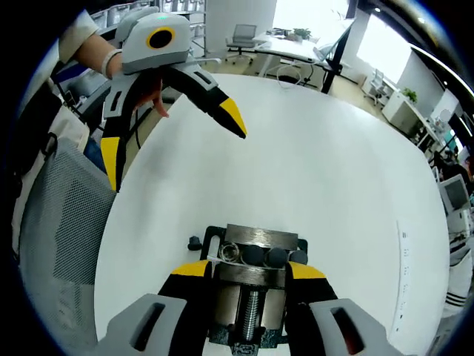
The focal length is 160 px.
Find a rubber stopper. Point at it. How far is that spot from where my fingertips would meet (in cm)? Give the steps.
Where the fingertips would meet: pixel (248, 259), depth ≈ 12.5 cm
Rubber stopper: pixel (252, 255), depth ≈ 12.8 cm
Forward = object depth − fingertip depth = 12.8 − 12.5 = 0.3 cm
Right of the fingertips ≈ 0.4 cm
Down from the fingertips ≈ -0.3 cm
Total distance = √(forward² + right² + down²) = √(0.3² + 0.4² + (-0.3)²) = 0.6 cm
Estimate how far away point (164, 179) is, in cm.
22.9
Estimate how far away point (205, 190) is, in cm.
22.5
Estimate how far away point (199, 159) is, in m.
0.252
